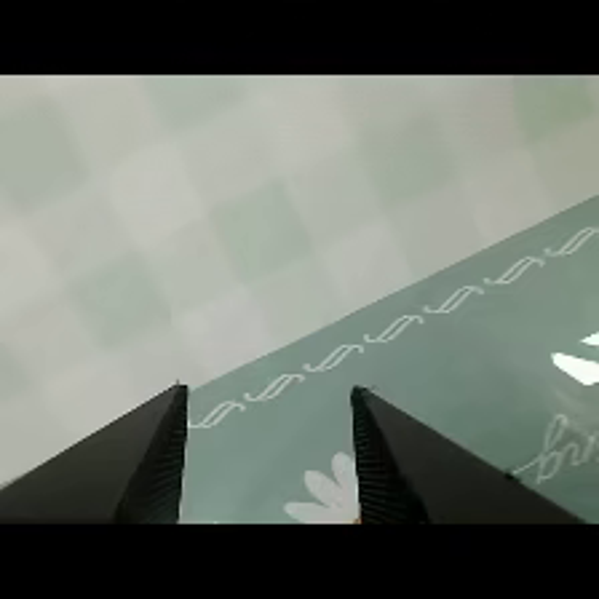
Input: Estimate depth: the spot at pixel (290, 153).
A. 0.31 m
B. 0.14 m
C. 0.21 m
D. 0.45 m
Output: A.
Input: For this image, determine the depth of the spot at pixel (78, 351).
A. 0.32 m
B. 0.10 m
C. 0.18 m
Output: A.
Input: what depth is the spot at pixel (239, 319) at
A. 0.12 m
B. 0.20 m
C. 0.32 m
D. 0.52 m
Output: C.
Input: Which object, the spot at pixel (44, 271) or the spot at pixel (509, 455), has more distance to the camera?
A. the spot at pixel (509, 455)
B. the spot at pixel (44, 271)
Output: A.
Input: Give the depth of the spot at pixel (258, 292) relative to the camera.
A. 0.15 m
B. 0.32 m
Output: B.
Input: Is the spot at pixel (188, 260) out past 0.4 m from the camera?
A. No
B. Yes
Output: A.
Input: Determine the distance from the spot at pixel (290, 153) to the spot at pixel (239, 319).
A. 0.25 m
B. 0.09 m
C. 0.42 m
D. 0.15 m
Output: B.
